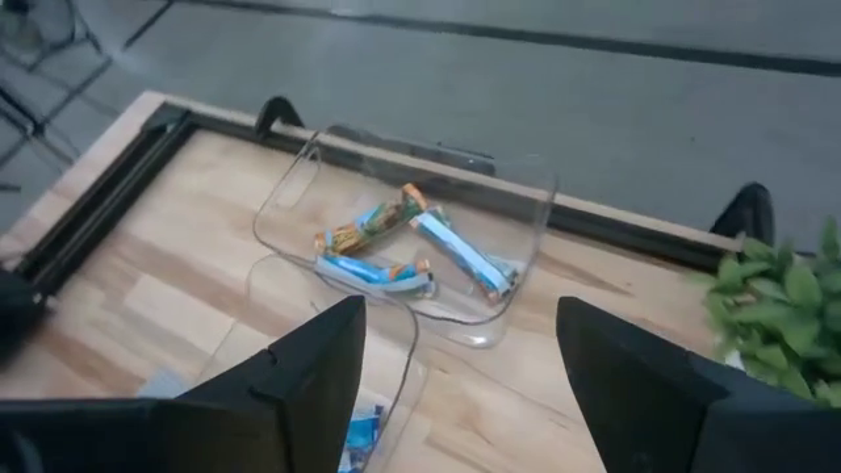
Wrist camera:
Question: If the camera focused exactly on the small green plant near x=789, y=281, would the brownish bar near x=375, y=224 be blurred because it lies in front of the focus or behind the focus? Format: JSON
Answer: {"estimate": "behind the focus"}

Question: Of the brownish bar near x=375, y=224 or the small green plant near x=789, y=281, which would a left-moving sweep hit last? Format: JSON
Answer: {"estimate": "the brownish bar"}

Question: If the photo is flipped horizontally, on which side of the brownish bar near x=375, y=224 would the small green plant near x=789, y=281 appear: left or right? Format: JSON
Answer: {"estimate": "left"}

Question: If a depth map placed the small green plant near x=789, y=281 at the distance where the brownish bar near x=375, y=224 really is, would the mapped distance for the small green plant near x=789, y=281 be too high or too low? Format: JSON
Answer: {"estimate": "too high"}

